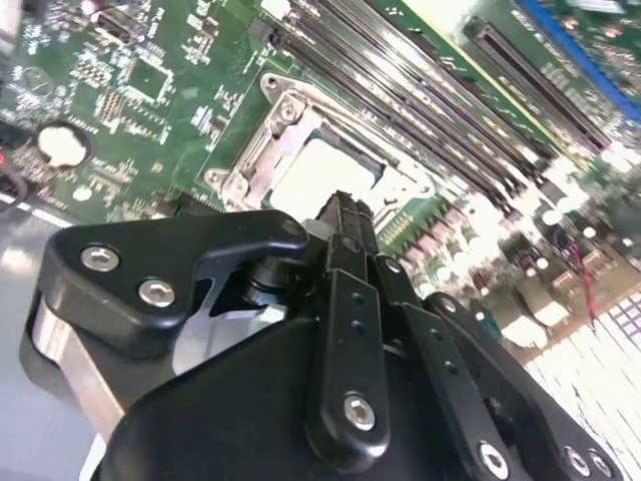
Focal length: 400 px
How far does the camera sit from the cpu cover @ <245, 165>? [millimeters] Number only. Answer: 192
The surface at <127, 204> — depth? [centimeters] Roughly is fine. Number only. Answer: 21
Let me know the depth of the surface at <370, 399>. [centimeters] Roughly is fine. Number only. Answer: 7
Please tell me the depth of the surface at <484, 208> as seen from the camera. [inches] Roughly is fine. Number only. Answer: 9
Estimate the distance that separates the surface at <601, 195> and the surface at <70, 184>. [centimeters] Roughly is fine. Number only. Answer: 28
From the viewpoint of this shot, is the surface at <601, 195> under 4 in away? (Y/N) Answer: N
